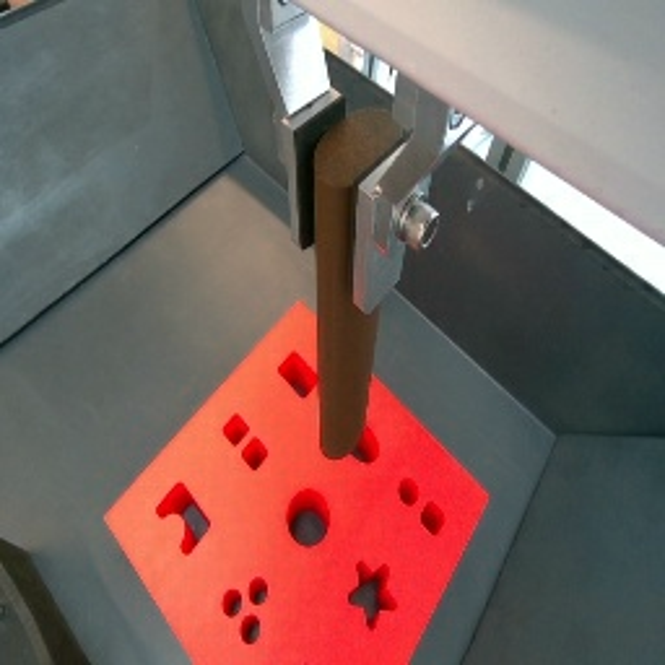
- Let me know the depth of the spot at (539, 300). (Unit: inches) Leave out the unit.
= 15.2
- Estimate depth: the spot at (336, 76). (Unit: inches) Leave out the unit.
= 16.7
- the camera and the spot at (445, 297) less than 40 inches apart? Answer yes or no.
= Yes
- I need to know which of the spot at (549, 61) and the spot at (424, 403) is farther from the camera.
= spot at (424, 403)
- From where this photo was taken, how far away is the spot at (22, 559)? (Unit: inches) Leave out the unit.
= 12.9
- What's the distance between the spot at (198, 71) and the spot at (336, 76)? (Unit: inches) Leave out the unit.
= 7.9
